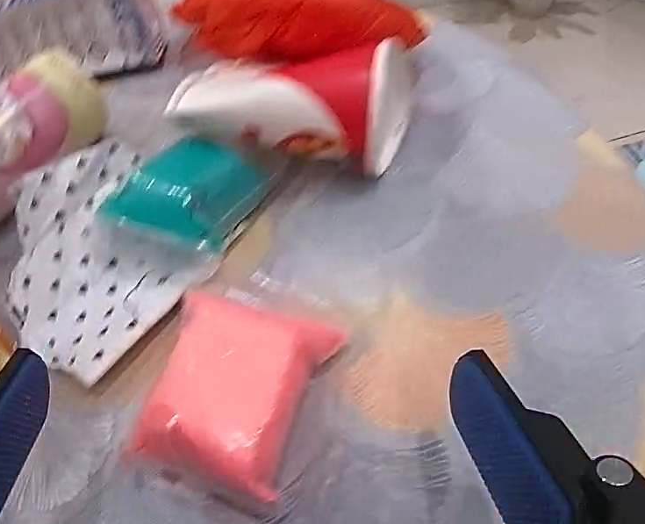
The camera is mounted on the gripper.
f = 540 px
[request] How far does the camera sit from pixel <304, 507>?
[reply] 141mm
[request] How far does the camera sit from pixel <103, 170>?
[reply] 196mm
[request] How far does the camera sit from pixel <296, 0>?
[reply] 202mm
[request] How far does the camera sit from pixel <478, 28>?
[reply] 1719mm
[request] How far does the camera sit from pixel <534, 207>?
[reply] 200mm
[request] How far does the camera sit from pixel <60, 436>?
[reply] 155mm
